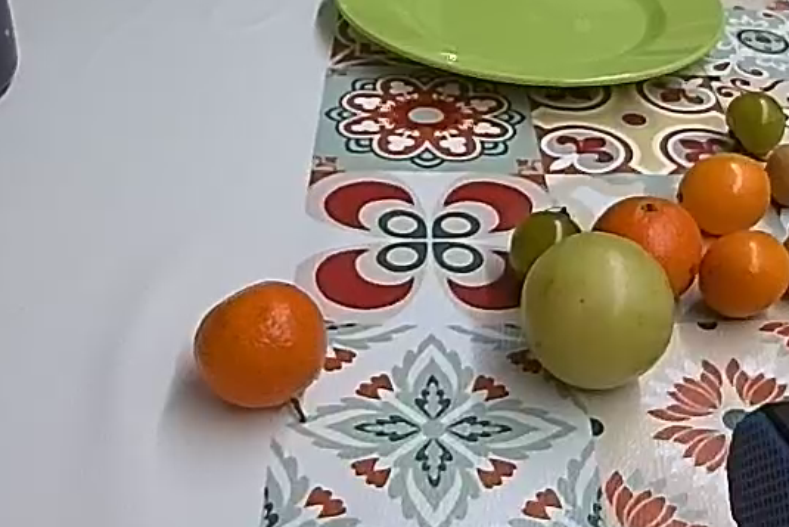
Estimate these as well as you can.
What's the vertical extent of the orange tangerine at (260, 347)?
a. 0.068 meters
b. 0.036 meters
b.
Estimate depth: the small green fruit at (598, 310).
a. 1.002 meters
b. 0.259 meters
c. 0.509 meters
b.
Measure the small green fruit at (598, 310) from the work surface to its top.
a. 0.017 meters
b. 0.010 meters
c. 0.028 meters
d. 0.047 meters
d.
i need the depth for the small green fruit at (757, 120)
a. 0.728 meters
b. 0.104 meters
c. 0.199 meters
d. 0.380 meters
d.
